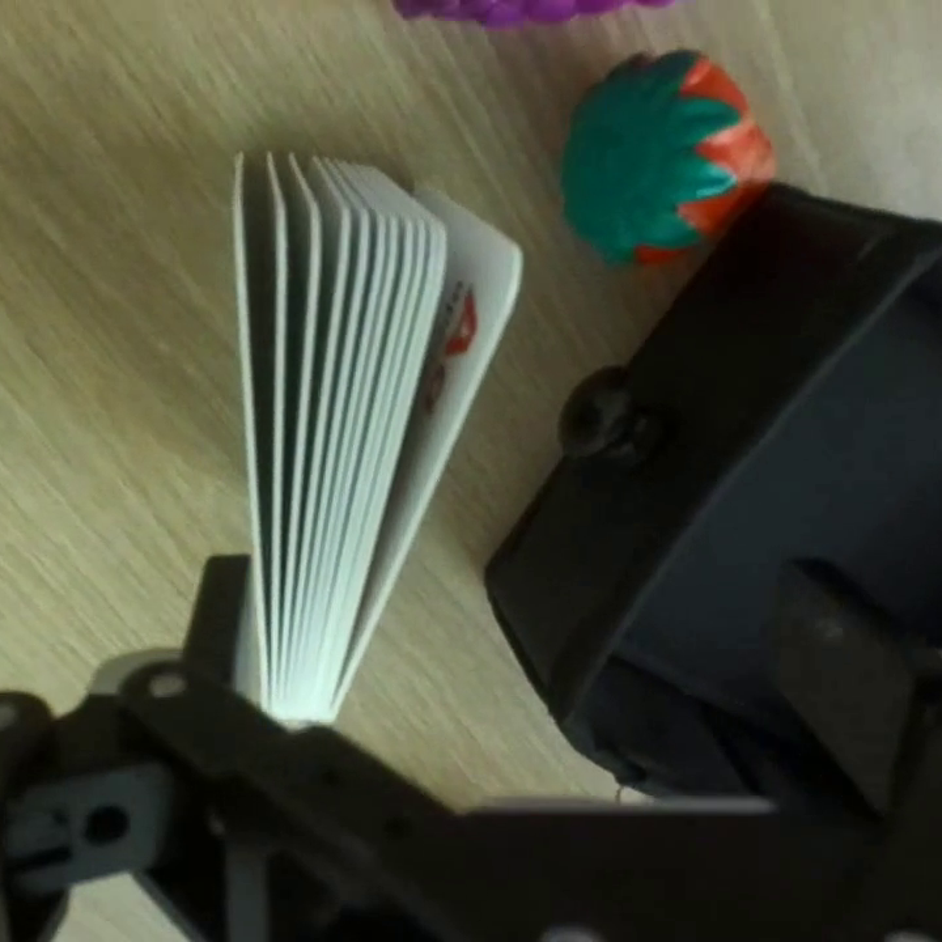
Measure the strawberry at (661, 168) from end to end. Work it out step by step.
Actual span: about 4.2 cm
Edges: (608, 72), (701, 240)
Apparent span = sqrt((701 - 608)^2 + (240 - 72)^2) = 192 px
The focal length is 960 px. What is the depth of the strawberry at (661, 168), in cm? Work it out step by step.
Depth = focal length * actual span / apparent span = 960 * 4.2 / 192 = 21.0 cm
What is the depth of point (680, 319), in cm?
24.5
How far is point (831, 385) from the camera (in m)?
0.264
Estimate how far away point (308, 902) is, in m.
0.100
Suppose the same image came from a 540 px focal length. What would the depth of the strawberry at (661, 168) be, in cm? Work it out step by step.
Depth = focal length * actual span / apparent span = 540 * 4.2 / 192 = 11.8 cm
